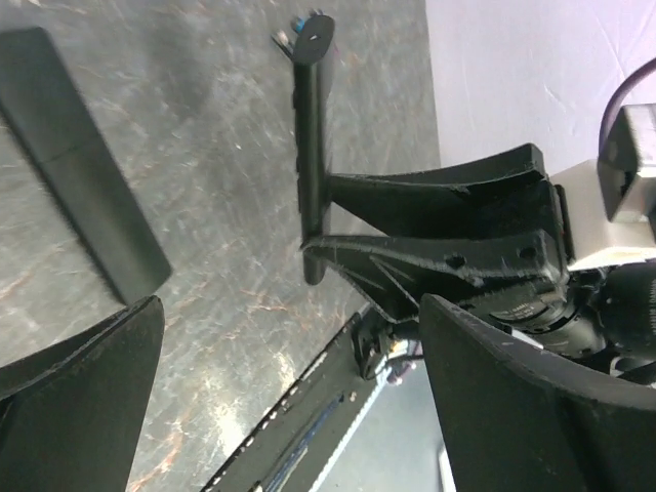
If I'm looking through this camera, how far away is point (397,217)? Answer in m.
Seen from the camera, point (397,217) lies at a depth of 0.27 m.

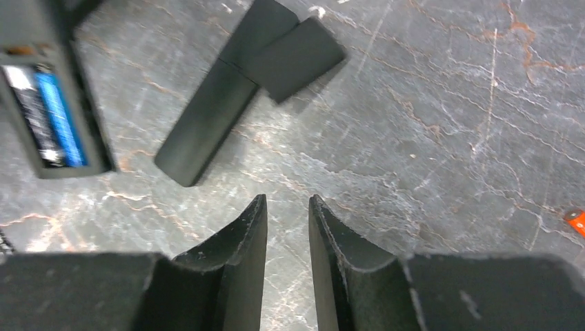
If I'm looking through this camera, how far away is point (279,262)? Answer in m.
Seen from the camera, point (279,262) lies at a depth of 0.22 m.

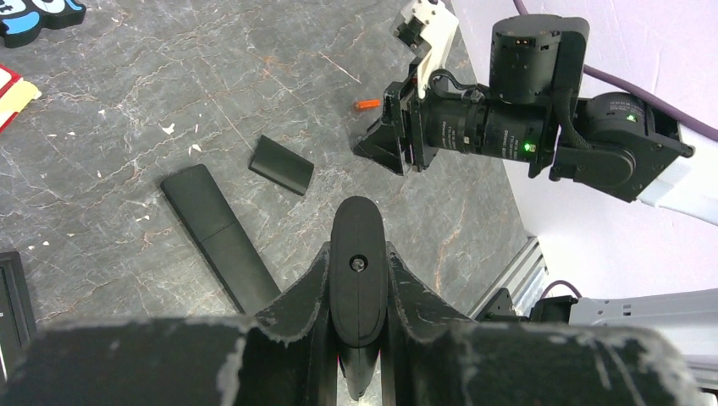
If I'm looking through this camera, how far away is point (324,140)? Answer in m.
Seen from the camera, point (324,140) lies at a depth of 0.42 m.

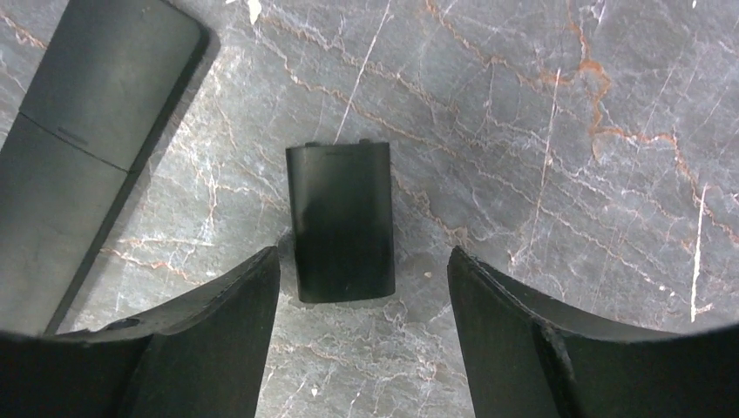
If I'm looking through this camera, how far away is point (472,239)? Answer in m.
Seen from the camera, point (472,239) lies at a depth of 0.16 m.

